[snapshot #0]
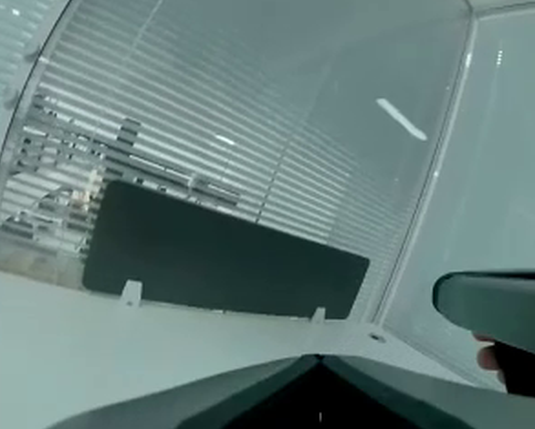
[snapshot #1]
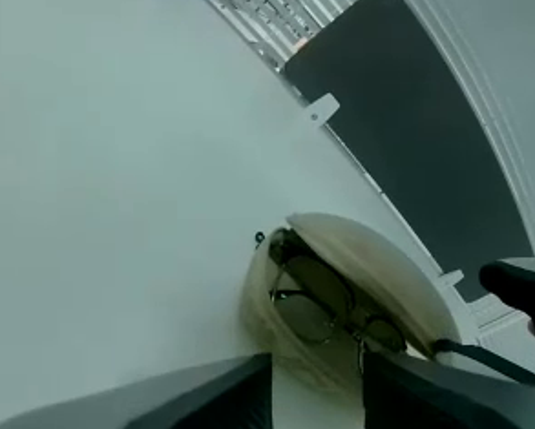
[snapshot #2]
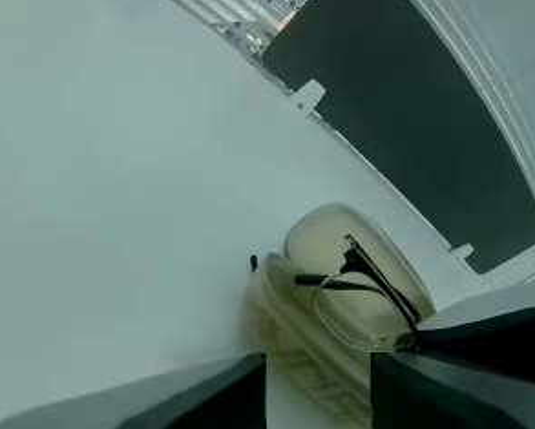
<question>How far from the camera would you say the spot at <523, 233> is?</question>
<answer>approximately 50.6 centimeters</answer>
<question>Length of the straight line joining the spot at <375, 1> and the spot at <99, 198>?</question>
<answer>approximately 43.4 centimeters</answer>
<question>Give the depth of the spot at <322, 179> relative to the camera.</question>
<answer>approximately 34.8 centimeters</answer>
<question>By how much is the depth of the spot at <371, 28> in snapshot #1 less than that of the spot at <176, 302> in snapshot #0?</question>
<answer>23.5 centimeters</answer>
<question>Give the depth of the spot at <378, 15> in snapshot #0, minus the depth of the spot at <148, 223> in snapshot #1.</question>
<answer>60.1 centimeters</answer>
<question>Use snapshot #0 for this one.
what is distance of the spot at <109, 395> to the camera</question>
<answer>approximately 31.6 centimeters</answer>
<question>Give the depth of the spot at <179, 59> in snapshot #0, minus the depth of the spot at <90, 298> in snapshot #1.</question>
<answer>45.6 centimeters</answer>
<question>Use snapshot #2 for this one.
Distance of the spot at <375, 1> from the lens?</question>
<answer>approximately 33.2 centimeters</answer>
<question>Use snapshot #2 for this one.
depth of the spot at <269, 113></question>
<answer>approximately 36.5 centimeters</answer>
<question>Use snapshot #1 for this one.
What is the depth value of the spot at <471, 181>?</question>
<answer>approximately 46.1 centimeters</answer>
